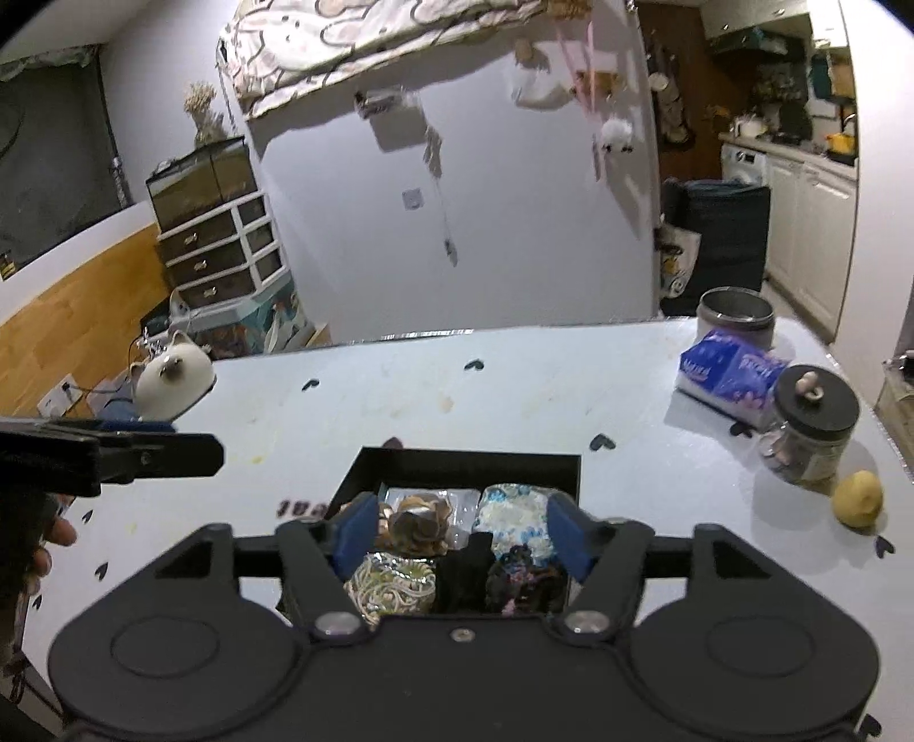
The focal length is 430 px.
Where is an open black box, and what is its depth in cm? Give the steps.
Position in the image: (466, 463)
Edge pixels: (342, 481), (581, 465)
Span in the image = √((581 − 342)² + (481 − 465)²) = 240 px
True span ≈ 20.3 cm
Distance from the camera = focal length × true span ÷ span in the image = 430 × 20.3 ÷ 240 = 36.4 cm
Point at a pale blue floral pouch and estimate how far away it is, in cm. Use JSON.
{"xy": [514, 514], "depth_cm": 31.6}
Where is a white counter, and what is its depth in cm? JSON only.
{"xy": [514, 394], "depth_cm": 51.6}
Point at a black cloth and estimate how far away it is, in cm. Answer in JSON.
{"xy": [463, 571], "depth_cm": 26.5}
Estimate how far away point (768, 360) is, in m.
0.379
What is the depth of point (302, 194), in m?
1.134
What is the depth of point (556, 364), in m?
0.550
